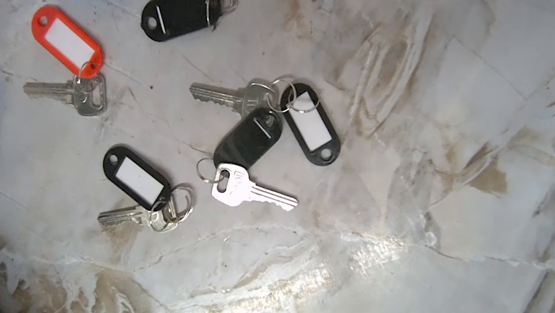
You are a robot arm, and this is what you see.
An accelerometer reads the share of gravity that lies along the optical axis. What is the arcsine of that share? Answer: 81°
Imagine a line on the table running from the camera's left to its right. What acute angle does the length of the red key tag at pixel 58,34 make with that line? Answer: 38°
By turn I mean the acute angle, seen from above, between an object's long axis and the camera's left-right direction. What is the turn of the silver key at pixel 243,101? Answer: 2°
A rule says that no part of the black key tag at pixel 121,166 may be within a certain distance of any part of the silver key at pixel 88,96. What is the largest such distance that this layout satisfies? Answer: 0.8 in
